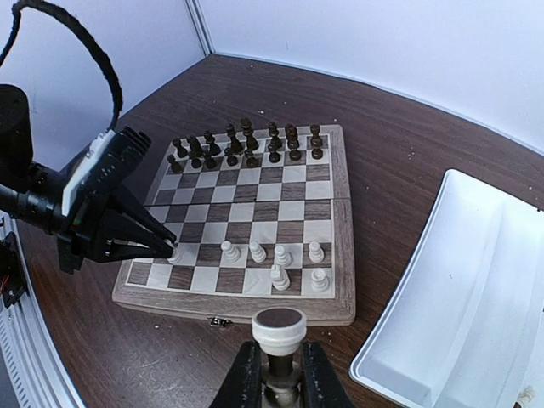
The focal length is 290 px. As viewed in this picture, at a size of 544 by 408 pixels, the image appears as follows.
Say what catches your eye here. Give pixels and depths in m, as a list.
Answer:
- dark brown-black chess figures (250, 140): 0.408 m
- white rectangular plastic tray (476, 281): 0.261 m

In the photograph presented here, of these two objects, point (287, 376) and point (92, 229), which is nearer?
point (287, 376)

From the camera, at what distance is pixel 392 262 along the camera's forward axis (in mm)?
303

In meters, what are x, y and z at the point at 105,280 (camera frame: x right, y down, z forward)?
(-0.244, 0.113, 0.354)

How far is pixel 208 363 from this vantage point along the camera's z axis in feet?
0.883

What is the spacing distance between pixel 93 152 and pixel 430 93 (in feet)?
1.770

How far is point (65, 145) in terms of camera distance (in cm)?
57.0

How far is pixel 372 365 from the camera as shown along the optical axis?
0.238 meters

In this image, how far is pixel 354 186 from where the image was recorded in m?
0.377

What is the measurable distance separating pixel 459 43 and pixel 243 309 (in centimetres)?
50.7

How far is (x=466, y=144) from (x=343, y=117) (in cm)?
21.2

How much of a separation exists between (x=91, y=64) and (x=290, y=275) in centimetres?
67.2

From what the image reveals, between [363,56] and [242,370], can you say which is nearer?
[242,370]

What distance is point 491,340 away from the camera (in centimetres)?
21.8

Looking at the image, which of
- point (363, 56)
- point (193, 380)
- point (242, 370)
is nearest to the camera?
point (242, 370)

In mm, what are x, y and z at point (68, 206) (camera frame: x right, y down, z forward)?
(-170, 4, 194)

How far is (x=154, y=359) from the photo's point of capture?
27.8cm

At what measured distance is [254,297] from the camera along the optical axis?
0.284 metres
